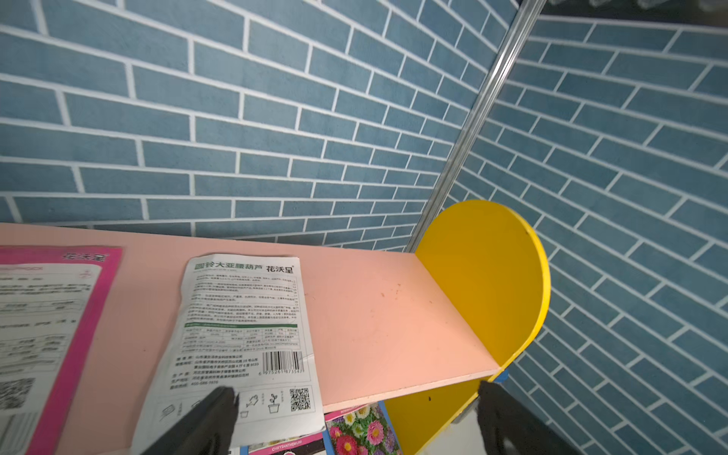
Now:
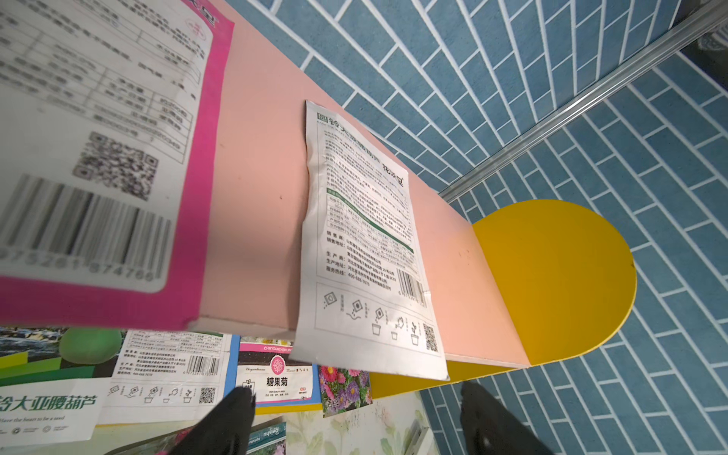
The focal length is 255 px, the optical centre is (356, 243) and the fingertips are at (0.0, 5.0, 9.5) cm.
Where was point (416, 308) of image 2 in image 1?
[282, 379]
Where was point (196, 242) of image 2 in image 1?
[57, 416]
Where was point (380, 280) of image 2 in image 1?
[236, 372]
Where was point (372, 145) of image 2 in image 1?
[256, 256]
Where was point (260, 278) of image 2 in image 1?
[109, 419]
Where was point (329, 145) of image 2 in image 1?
[198, 287]
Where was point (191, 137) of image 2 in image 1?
[66, 349]
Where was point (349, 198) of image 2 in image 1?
[212, 318]
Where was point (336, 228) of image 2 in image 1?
[187, 351]
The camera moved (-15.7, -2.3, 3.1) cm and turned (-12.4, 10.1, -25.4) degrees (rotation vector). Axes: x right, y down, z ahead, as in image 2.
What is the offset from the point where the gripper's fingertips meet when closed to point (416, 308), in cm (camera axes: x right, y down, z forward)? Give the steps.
In image 1: (282, 379)
Lens distortion: small
With the camera's turn undone = (282, 379) rotated by (12.4, -10.1, 25.4) degrees = (197, 271)
Shift in x = 197 - 416 = -219 px
Pixels from centre = 197 - 356 = -159 px
Depth = (focal length * move right - pixels from centre * move ahead) / shift = (255 * (-15.7) - (-159) * 3.1) / (-219) = (-4003.5 - (-492.9)) / (-219) = -3510.6 / (-219) = 16.0 cm
Right of the camera ~ 3.8 cm
Down from the camera ~ 3.8 cm
Offset = (right, down, depth) - fingertips = (3.8, 3.8, 16.0) - (0.0, 5.0, 9.5) = (3.8, -1.2, 6.5) cm
Would closing now pinch that exact spot? no
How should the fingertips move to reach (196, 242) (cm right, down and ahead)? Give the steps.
In image 1: (57, 416)
Lens distortion: small
With the camera's turn undone = (57, 416) rotated by (12.4, -10.1, 25.4) degrees = (-97, 205)
Shift in x = -97 - 196 = -293 px
Pixels from centre = -97 - 356 = -453 px
Depth = (focal length * move right - pixels from centre * move ahead) / shift = (255 * (-15.7) - (-453) * 3.1) / (-293) = (-4003.5 - (-1404.3)) / (-293) = -2599.2 / (-293) = 8.9 cm
Right of the camera = (x - centre x) * depth / focal length = (196 - 356) * 8.9 / 255 = -5.6 cm
Down from the camera = (y - centre y) * depth / focal length = (242 - 243) * 8.9 / 255 = 0.0 cm
Offset = (right, down, depth) - fingertips = (-5.6, 0.0, 8.9) - (0.0, 5.0, 9.5) = (-5.6, -5.0, -0.6) cm
Would closing now pinch that exact spot? no
